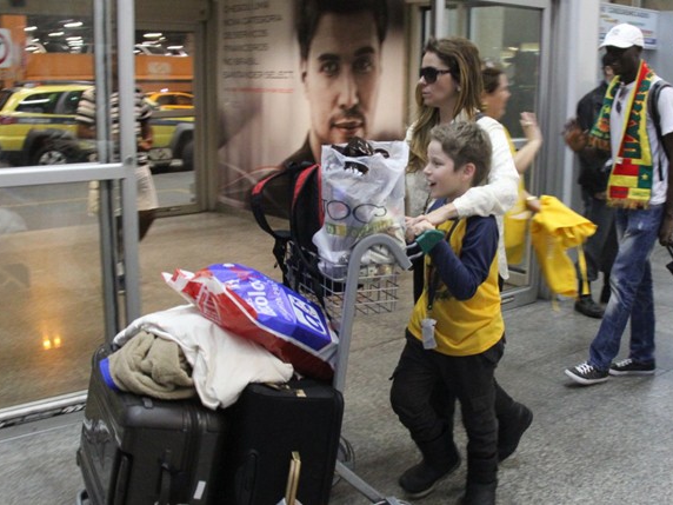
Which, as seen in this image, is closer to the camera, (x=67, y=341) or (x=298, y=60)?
(x=67, y=341)

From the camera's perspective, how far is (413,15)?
30.6 feet

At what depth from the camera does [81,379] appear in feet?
14.6

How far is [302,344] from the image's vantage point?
2.67 metres

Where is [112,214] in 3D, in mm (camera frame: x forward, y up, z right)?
(4084, 184, -1094)

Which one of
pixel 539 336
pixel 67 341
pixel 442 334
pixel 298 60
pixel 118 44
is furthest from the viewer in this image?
pixel 298 60

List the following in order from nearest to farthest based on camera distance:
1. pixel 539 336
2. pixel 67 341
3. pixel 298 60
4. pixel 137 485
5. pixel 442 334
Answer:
pixel 137 485
pixel 442 334
pixel 67 341
pixel 539 336
pixel 298 60

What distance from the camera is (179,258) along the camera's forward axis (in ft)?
26.4

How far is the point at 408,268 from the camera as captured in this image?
277 centimetres

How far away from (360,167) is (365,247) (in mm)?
266

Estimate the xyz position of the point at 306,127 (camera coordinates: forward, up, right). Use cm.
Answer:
(982, 146, -35)

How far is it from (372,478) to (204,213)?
24.4ft

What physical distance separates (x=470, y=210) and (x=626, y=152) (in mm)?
1989

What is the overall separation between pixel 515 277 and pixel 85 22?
152 inches

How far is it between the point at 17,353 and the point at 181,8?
6509 mm

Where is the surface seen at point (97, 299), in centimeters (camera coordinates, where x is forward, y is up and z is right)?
(437, -25, -125)

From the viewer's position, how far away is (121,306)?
4.20m

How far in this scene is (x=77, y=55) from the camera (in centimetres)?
400

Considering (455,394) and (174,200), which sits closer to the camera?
(455,394)

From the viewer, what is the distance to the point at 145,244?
866 cm

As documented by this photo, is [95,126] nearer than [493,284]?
No

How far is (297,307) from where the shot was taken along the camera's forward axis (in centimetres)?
271

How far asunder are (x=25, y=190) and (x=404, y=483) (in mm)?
2186
